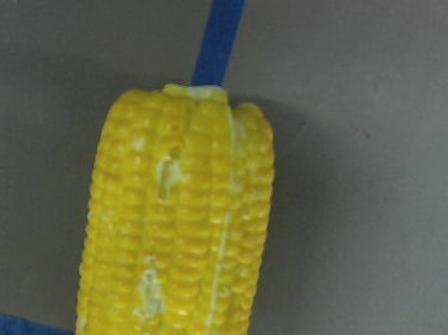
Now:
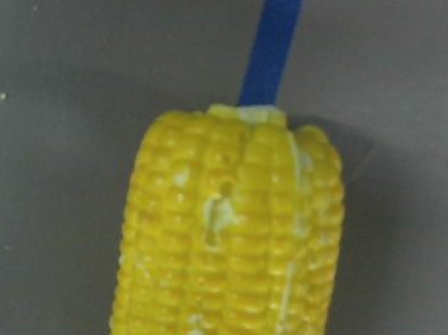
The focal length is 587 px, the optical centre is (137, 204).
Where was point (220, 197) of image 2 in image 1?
[170, 159]
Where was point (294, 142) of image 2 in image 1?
[231, 114]
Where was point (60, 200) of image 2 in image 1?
[36, 169]
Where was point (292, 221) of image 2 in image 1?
[229, 179]
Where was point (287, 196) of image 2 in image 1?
[225, 158]
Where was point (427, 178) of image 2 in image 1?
[351, 150]
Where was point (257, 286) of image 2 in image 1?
[200, 232]
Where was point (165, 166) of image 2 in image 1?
[125, 134]
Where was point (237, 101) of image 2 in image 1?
[189, 82]
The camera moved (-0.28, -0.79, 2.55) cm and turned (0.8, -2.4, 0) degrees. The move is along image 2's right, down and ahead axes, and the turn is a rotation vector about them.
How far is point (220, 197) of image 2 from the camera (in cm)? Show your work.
Match in image 1: (170, 159)
Lens distortion: small
Without the rotation = (170, 159) rotated by (-0.8, 2.4, 0) degrees = (195, 167)
Shift in y = 167 - 197 = -30 px
Pixels from centre = 167 - 204 = -37 px
Depth = (focal length × move down - pixels from centre × move ahead) / shift = (587 × (-0.79) - (-37) × 2.55) / (-30) = (-463.73 - (-94.35)) / (-30) = -369.38 / (-30) = 12.3 cm
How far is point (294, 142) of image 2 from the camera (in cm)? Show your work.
Match in image 1: (231, 114)
Lens distortion: small
Without the rotation = (231, 114) rotated by (-0.8, 2.4, 0) degrees = (256, 122)
Shift in x = 256 - 294 = -38 px
Pixels from centre = 256 - 137 = 119 px
Depth = (focal length × move right - pixels from centre × move ahead) / shift = (587 × (-0.28) - 119 × 2.55) / (-38) = (-164.36 - 303.45) / (-38) = -467.81 / (-38) = 12.3 cm
